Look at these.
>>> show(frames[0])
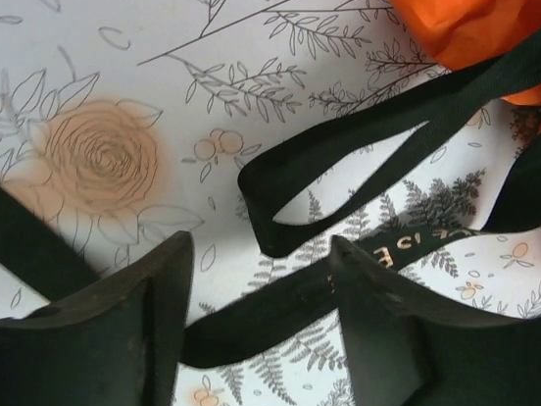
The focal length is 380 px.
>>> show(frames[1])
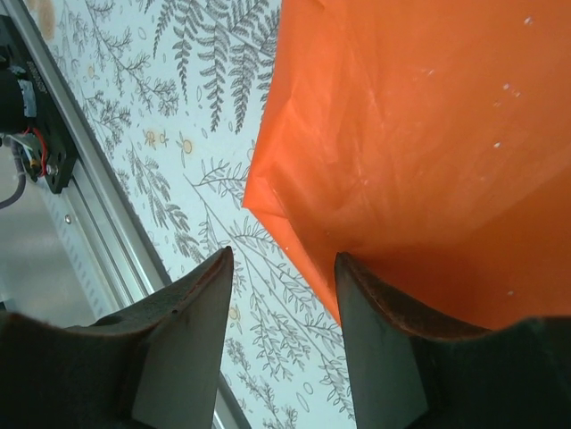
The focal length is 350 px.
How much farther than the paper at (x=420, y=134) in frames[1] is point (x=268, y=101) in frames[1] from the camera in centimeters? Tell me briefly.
2.9cm behind.
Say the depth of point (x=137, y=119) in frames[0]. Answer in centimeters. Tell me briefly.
Depth: 13.8cm.
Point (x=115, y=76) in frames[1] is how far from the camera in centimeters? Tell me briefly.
25.8cm.
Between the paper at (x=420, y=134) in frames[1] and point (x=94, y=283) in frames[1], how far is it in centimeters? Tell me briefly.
Close to 35.1cm.
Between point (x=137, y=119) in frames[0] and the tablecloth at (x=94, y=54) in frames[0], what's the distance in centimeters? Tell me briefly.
My estimate is 2.6cm.
